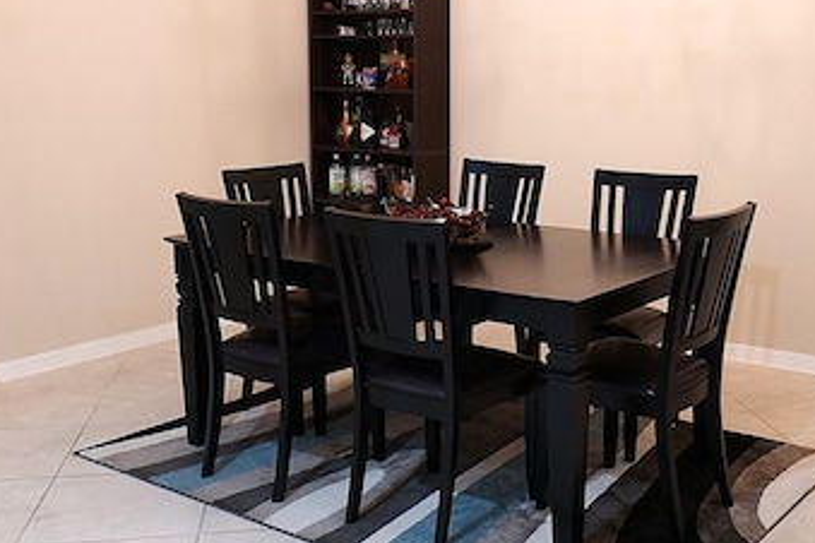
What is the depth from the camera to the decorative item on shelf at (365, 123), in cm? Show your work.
Edge pixels: (360, 99), (367, 145)
Actual span across the line of sight ≈ 26.0 cm
Apparent span = √((367 − 360)² + (145 − 99)²) = 47 px
Focal length ≈ 1010 px
Depth = focal length × actual span ÷ apparent span = 1010 × 26.0 ÷ 47 = 558.7 cm
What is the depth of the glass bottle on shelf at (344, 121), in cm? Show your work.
Edge pixels: (349, 101), (342, 144)
Actual span across the line of sight ≈ 25.0 cm
Apparent span = √((349 − 342)² + (144 − 101)²) = 44 px
Depth = focal length × actual span ÷ apparent span = 1010 × 25.0 ÷ 44 = 573.9 cm
